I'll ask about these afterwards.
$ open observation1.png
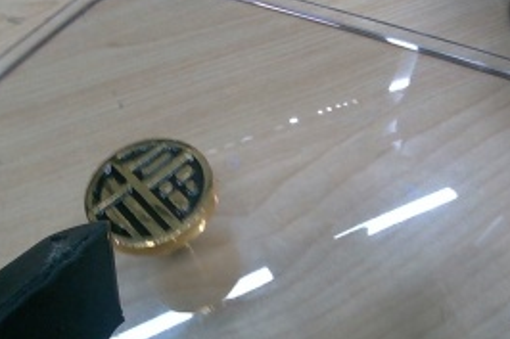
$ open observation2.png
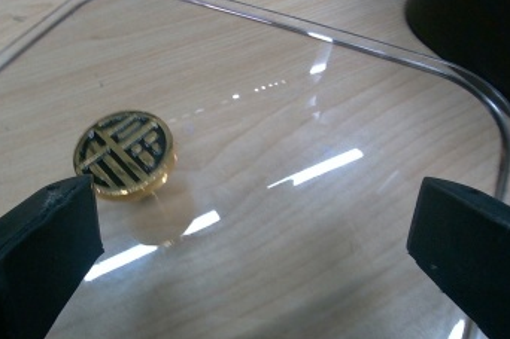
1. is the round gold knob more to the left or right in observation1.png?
left
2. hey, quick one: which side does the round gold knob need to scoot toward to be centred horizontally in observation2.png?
right
